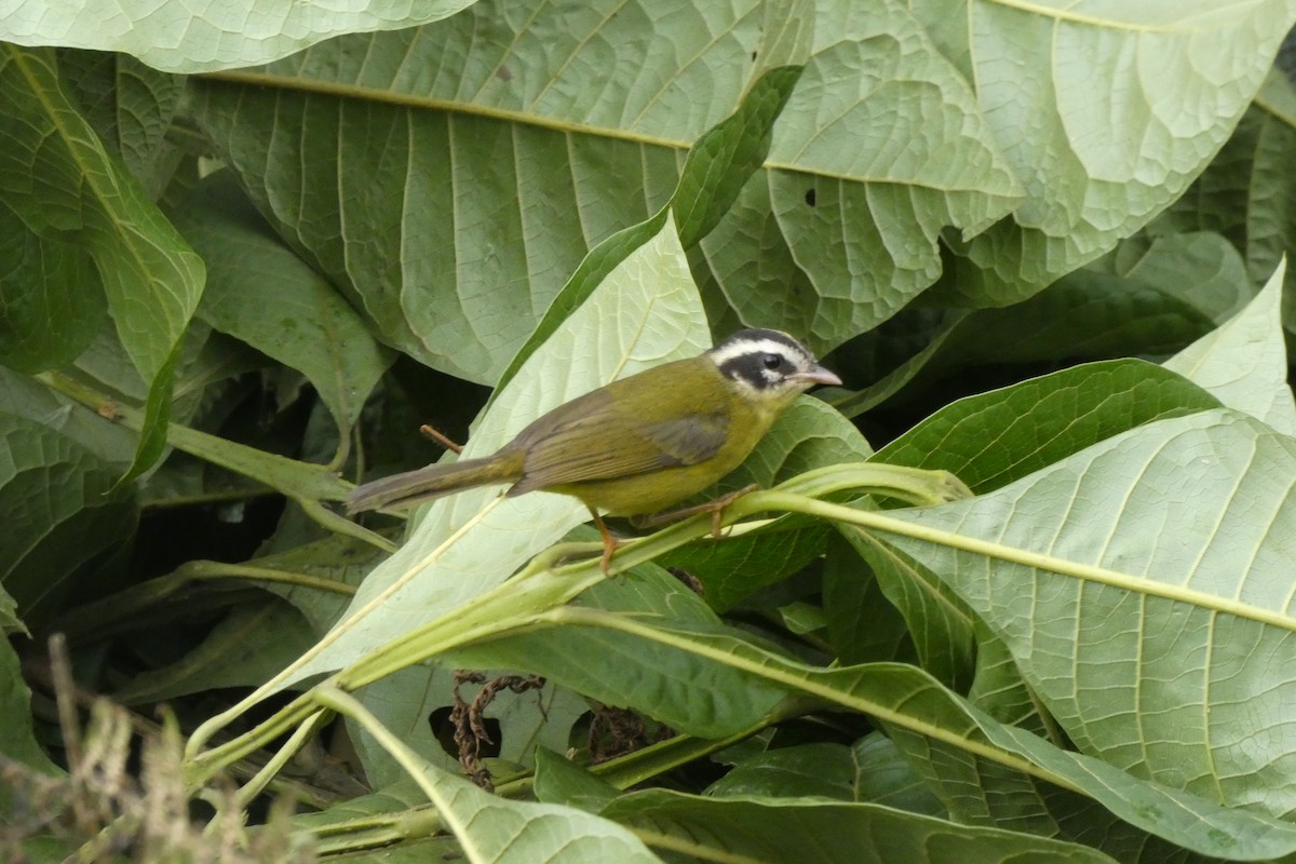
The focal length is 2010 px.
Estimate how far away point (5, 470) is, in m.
0.502
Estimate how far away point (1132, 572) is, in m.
0.410
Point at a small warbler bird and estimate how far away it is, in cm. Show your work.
Position in the image: (634, 435)
Edges: (350, 509), (832, 374)
Size in pixels = sqrt((832 - 350)**2 + (509 - 374)**2) = 501 px
True size ~ 12.5 cm
Depth = focal length * true size / size in pixels = 2010 * 12.5 / 501 = 50.1 cm
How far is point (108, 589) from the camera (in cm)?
53.9
